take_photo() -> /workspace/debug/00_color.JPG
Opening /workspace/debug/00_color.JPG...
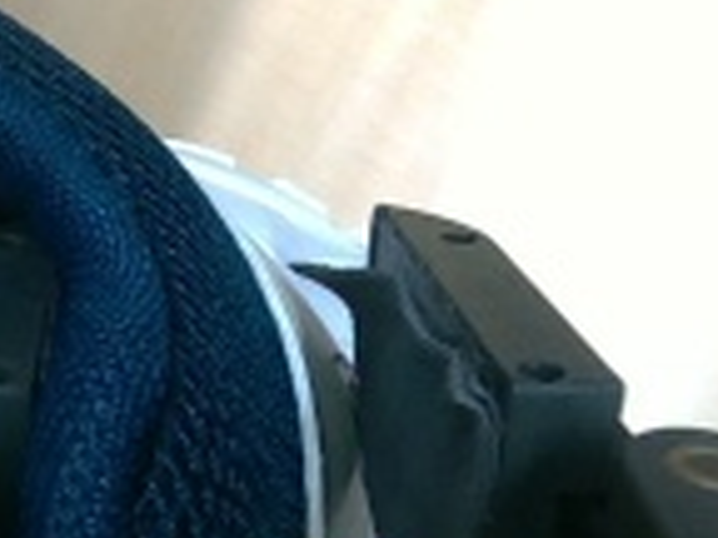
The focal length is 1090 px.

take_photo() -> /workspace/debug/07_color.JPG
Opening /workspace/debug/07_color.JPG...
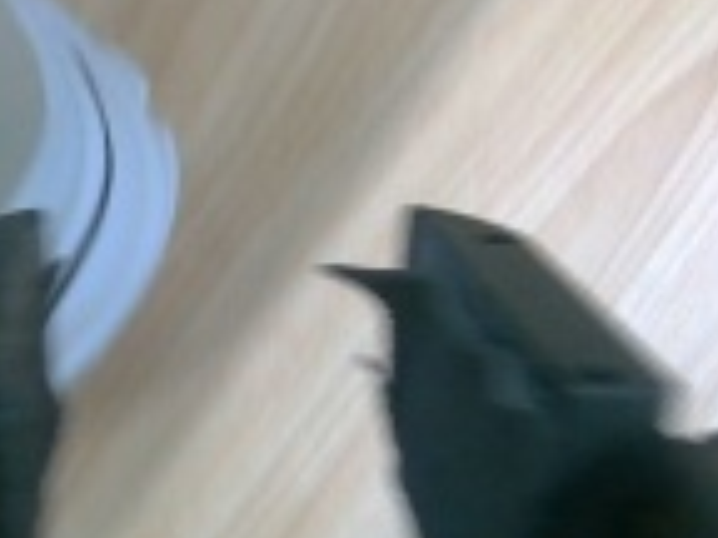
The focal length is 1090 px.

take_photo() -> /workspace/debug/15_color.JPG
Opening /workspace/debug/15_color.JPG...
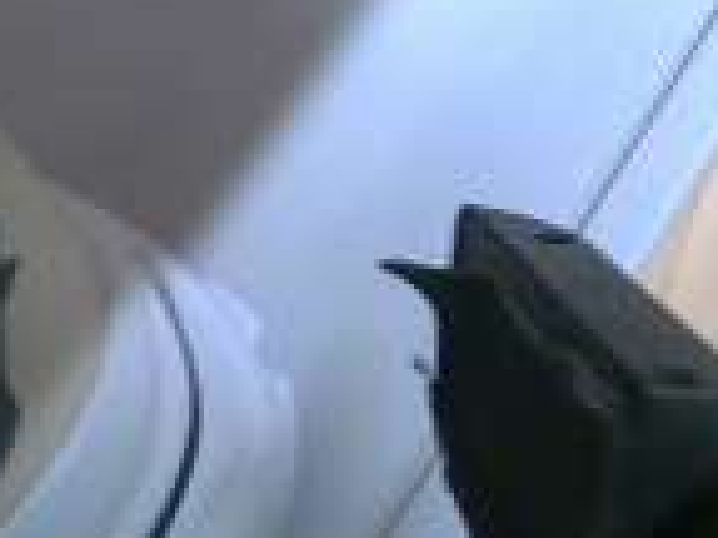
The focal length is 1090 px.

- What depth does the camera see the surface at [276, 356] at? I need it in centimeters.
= 16.6
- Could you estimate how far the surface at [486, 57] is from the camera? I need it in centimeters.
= 18.3
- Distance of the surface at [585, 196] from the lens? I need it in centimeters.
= 17.2
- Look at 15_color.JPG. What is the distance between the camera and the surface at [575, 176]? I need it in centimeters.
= 17.3
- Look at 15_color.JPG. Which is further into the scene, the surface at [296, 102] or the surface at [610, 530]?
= surface at [296, 102]
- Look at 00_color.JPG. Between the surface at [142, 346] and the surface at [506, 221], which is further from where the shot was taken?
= surface at [506, 221]
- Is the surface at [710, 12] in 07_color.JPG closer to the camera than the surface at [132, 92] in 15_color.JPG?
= No
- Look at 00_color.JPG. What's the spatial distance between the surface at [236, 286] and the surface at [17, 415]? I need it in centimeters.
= 2.5
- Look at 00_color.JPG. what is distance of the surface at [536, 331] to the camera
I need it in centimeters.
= 9.5
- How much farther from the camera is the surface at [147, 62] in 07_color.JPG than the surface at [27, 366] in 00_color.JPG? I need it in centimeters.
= 14.0
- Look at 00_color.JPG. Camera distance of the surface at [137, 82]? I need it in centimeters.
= 22.7
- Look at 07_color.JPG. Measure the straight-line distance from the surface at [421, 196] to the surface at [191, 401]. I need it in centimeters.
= 6.1
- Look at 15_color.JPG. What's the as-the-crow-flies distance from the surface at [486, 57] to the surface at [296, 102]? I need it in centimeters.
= 3.1
